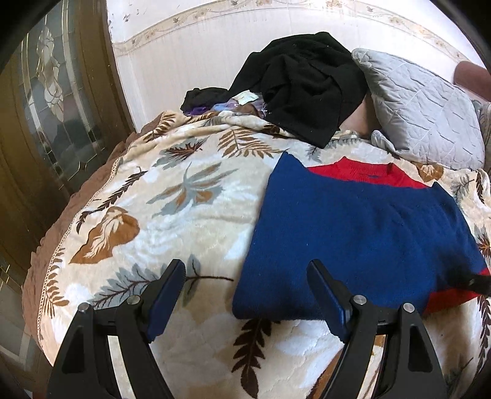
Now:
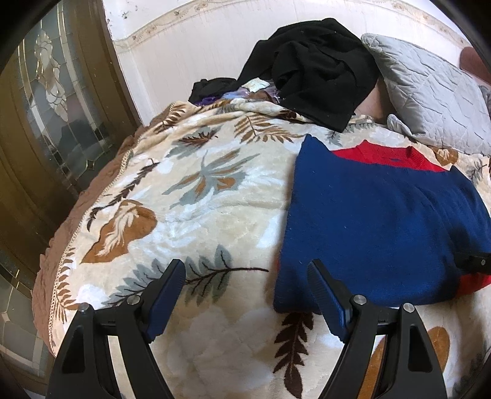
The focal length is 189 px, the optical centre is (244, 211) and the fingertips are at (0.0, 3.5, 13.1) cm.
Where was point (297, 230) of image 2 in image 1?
[259, 245]
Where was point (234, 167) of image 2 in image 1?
[213, 181]
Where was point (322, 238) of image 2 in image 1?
[282, 253]
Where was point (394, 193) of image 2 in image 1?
[365, 210]
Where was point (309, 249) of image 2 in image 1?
[267, 263]
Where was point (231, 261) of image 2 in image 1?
[200, 270]
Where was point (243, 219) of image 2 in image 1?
[214, 232]
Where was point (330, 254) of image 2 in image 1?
[289, 268]
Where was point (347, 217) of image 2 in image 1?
[311, 234]
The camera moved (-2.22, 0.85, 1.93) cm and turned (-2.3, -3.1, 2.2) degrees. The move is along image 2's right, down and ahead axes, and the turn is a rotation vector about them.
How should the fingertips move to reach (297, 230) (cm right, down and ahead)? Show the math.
In image 1: (259, 245)
Lens distortion: small
Without the rotation = (259, 245) rotated by (2.3, 3.1, -2.2) degrees = (270, 237)
Disparity in x = 270 - 297 = -27 px
Pixels from centre = 270 - 244 = 26 px
Depth = (focal length · move right - pixels from centre · move ahead) / disparity = (189 · (-2.22) - 26 · 1.93) / (-27) = (-419.58 - 50.18) / (-27) = -469.76 / (-27) = 17.4 cm
Right of the camera = (x - centre x) · depth / focal length = (297 - 244) · 17.4 / 189 = 4.9 cm
Down from the camera = (y - centre y) · depth / focal length = (230 - 211) · 17.4 / 189 = 1.7 cm
From the fingertips = (right, down, depth) - fingertips = (4.9, 1.7, 17.4) - (0.0, 3.5, 13.1) = (4.9, -1.8, 4.3) cm
Between the fingers? no
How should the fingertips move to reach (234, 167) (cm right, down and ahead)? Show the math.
In image 1: (213, 181)
Lens distortion: small
Without the rotation = (213, 181) rotated by (2.3, 3.1, -2.2) degrees = (222, 174)
Disparity in x = 222 - 234 = -12 px
Pixels from centre = 222 - 244 = -22 px
Depth = (focal length · move right - pixels from centre · move ahead) / disparity = (189 · (-2.22) - (-22) · 1.93) / (-12) = (-419.58 - (-42.46)) / (-12) = -377.12 / (-12) = 31.4 cm
Right of the camera ≈ -1.8 cm
Down from the camera ≈ -7.5 cm
From the fingertips = (right, down, depth) - fingertips = (-1.8, -7.5, 31.4) - (0.0, 3.5, 13.1) = (-1.8, -11.0, 18.3) cm
Between the fingers? no
